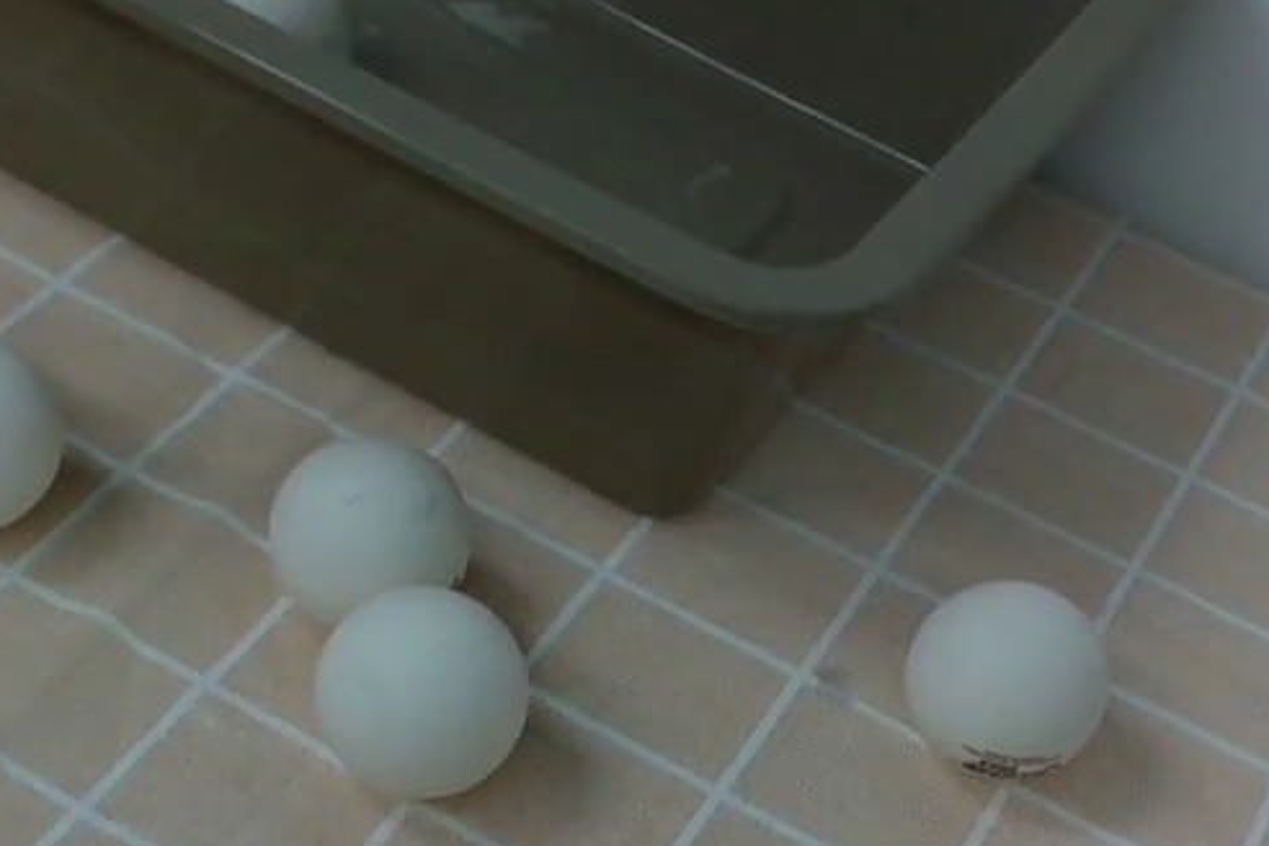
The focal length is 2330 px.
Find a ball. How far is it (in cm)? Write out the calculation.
Location: (424, 682)
Endpoints: (315, 692), (527, 692)
Size in pixels = 527 − 315 = 212 px
True size ≈ 3.9 cm
Distance from the camera = focal length × true size / size in pixels = 2330 × 3.9 / 212 = 42.9 cm
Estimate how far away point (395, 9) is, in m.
0.623
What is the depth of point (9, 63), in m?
0.510
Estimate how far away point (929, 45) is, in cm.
59.9
